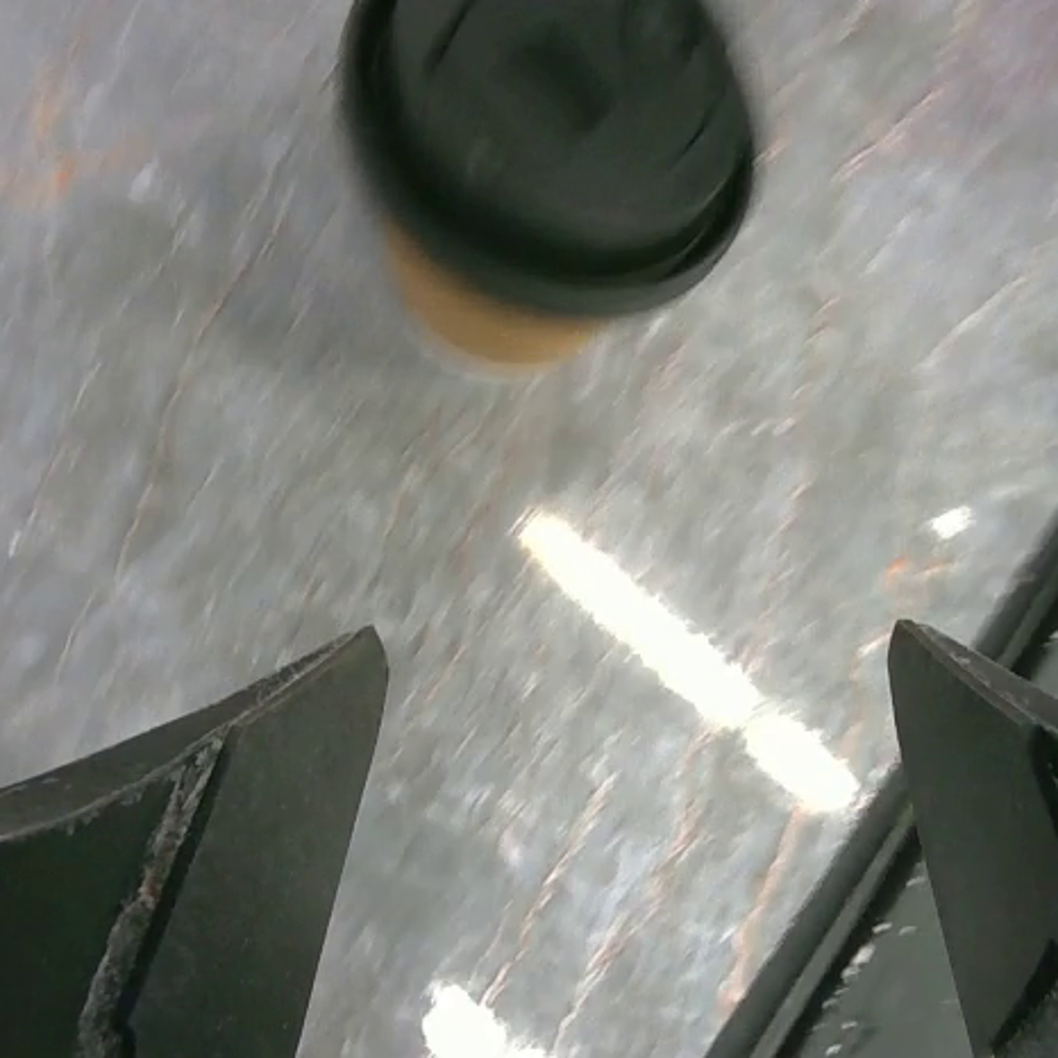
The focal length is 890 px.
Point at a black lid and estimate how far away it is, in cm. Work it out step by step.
Location: (557, 137)
Edge pixels: (357, 152), (752, 152)
Apparent size = 752 − 357 = 395 px
Real size ≈ 7.9 cm
Distance = focal length × real size ÷ apparent size = 890 × 7.9 ÷ 395 = 17.8 cm
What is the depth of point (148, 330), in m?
0.236
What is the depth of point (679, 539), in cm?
27.8
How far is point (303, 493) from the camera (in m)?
0.244
